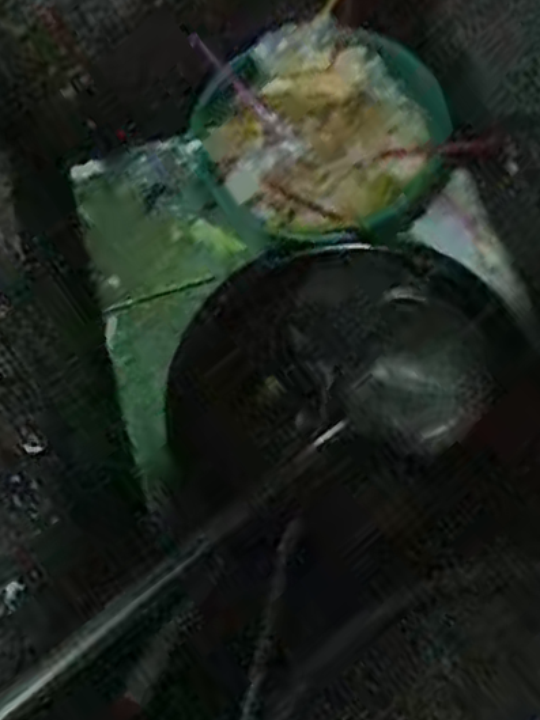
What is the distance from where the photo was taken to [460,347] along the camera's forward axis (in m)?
0.721

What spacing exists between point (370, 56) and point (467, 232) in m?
0.189

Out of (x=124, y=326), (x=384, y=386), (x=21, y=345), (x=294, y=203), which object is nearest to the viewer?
(x=21, y=345)

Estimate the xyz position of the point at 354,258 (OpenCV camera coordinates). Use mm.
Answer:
(72, -87, 750)

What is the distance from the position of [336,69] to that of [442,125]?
0.380 feet

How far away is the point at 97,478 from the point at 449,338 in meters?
0.305

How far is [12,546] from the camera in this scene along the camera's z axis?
2.115 feet

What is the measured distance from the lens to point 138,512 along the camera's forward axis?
70.9 centimetres

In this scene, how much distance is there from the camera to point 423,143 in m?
0.791

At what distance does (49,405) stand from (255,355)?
171 millimetres

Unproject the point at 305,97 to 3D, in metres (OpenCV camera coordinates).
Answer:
(0.034, -0.255, 0.848)

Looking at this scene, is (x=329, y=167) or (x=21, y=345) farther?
(x=329, y=167)

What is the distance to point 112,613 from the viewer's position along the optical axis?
1.815ft

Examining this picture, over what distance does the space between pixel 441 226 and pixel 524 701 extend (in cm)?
45.0

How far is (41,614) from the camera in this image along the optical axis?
65.3 centimetres

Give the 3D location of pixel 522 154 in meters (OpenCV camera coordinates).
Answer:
(0.236, -0.193, 0.806)

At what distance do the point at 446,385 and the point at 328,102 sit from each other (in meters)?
0.300

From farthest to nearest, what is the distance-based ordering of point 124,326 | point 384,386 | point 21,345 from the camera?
point 124,326, point 384,386, point 21,345

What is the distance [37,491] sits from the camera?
655 millimetres

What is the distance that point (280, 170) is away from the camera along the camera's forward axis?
0.804 m

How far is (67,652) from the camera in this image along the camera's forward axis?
1.754 ft

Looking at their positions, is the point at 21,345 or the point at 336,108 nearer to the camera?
the point at 21,345
